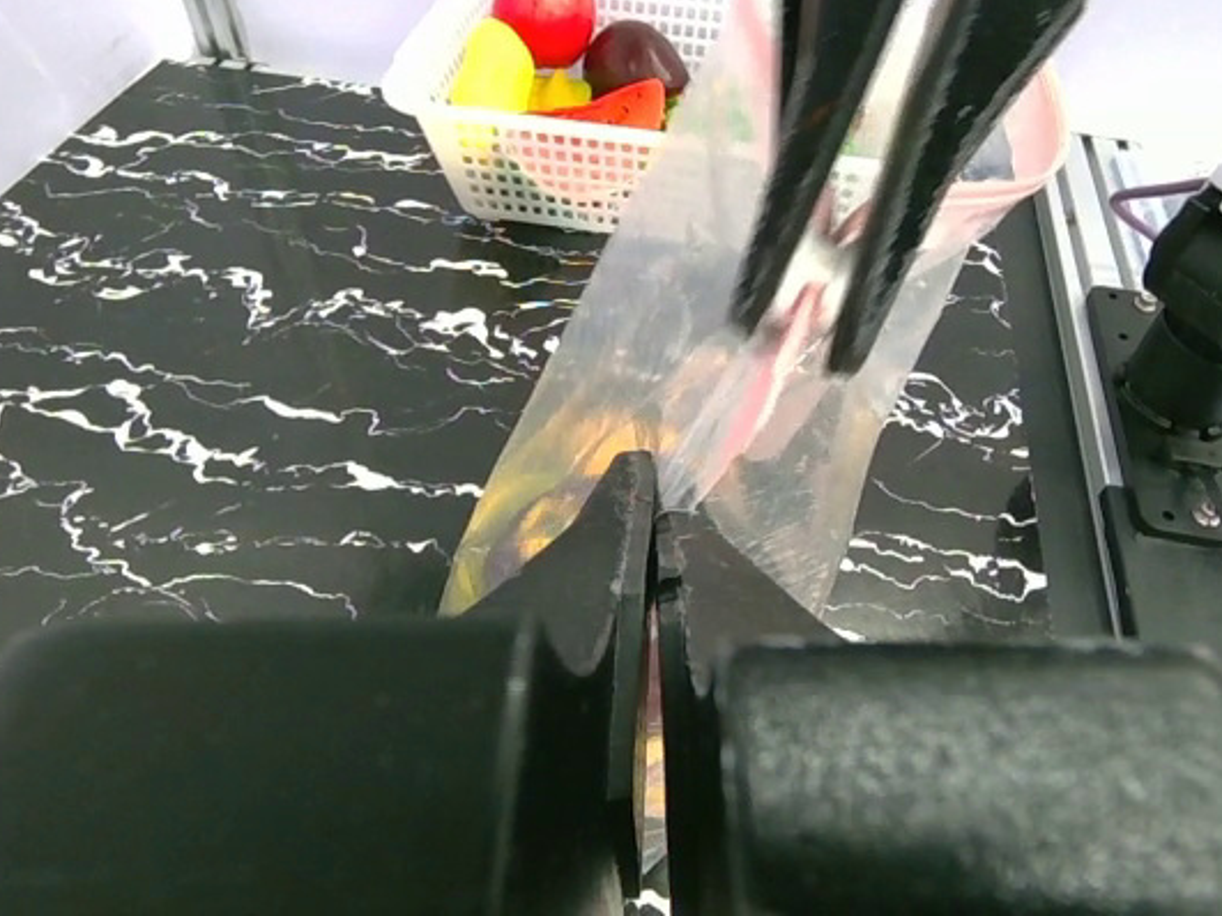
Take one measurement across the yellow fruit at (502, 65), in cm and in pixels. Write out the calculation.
Actual size ≈ 4.8 cm
Endpoints: (462, 60), (533, 69)
Apparent size = sqrt((533 - 462)^2 + (69 - 60)^2) = 72 px
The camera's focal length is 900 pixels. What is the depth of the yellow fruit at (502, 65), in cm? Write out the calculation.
Distance = focal length * actual size / apparent size = 900 * 4.8 / 72 = 60.0 cm
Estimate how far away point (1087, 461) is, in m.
0.519
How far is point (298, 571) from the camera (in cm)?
43.7
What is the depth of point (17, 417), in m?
0.492
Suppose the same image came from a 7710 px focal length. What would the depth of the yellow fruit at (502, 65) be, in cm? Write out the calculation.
Distance = focal length * actual size / apparent size = 7710 * 4.8 / 72 = 514.0 cm
